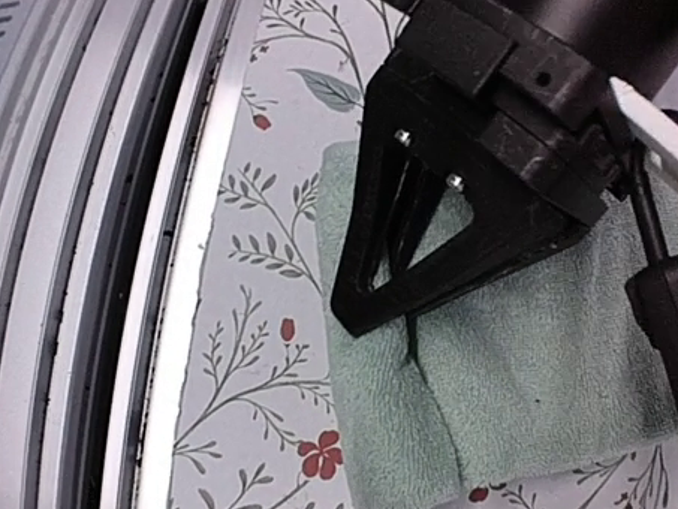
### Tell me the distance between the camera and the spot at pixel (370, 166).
6.0 in

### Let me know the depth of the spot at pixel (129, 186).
8.4 in

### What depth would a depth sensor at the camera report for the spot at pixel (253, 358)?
7.4 in

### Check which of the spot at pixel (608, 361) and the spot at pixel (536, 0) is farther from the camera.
The spot at pixel (608, 361)

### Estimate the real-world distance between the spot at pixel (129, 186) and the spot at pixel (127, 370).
3.2 in

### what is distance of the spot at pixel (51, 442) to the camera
7.1 in

